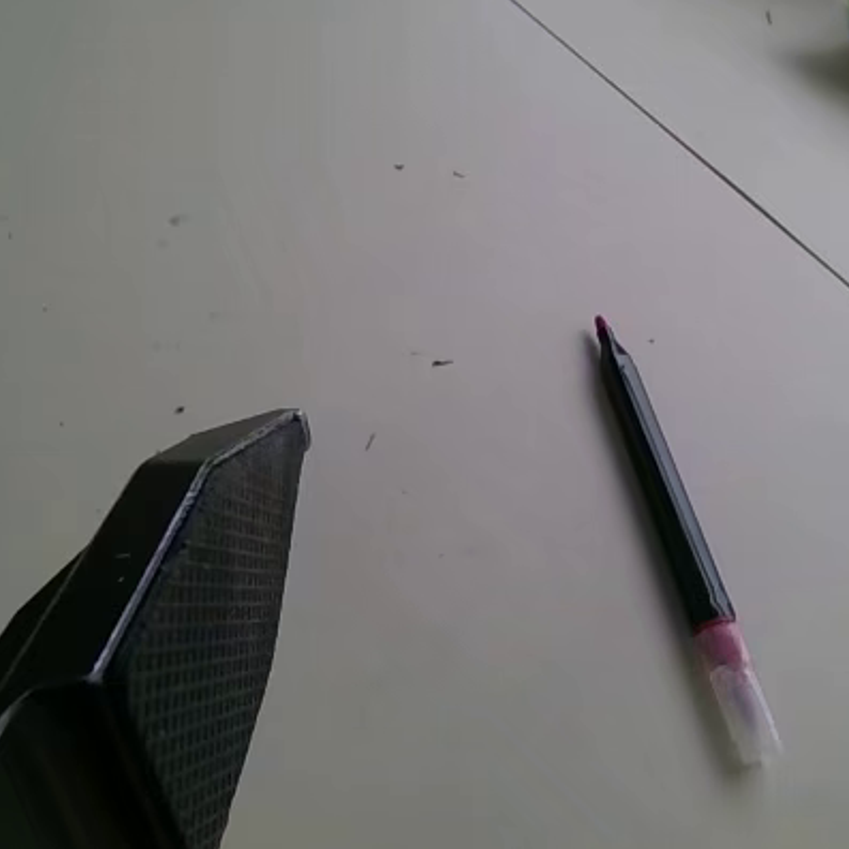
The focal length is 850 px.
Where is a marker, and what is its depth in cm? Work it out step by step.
Position in the image: (666, 507)
Edges: (603, 317), (759, 761)
Apparent size = √((759 − 603)² + (761 − 317)²) = 471 px
Actual size ≈ 13.9 cm
Distance = focal length × actual size / apparent size = 850 × 13.9 / 471 = 25.1 cm
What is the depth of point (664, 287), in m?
0.31
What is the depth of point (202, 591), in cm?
7.1
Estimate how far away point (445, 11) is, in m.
0.40
